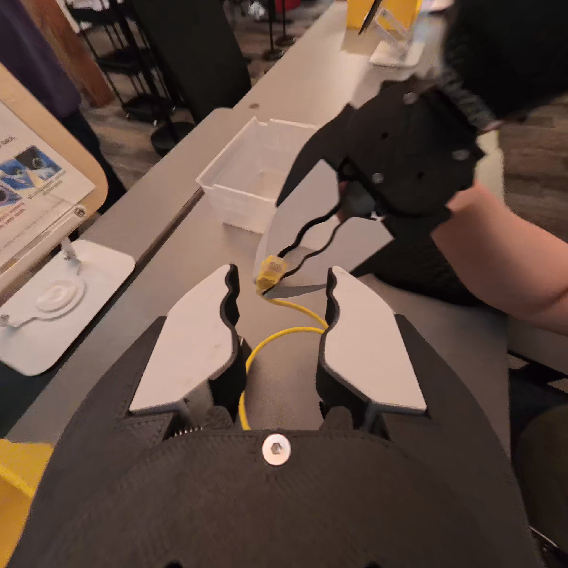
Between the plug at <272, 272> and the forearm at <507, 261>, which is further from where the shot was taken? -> forearm
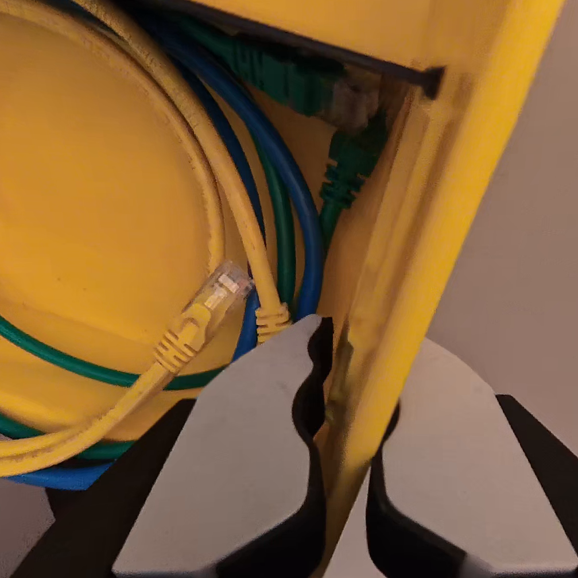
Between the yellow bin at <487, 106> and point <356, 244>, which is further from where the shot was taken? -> point <356, 244>
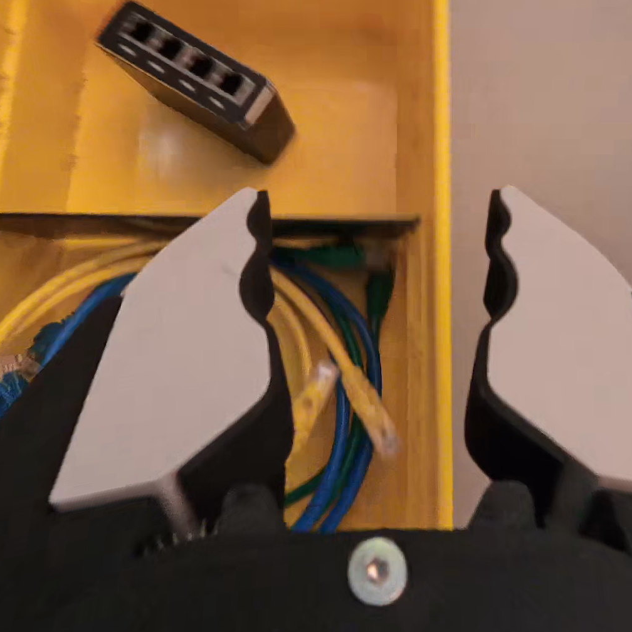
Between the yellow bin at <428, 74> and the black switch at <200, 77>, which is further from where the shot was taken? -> black switch
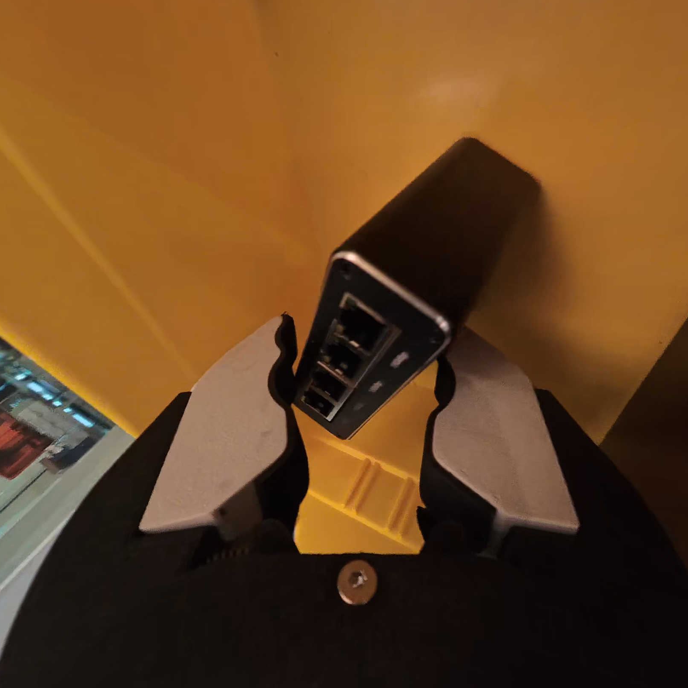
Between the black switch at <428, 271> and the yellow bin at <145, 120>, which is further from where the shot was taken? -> yellow bin
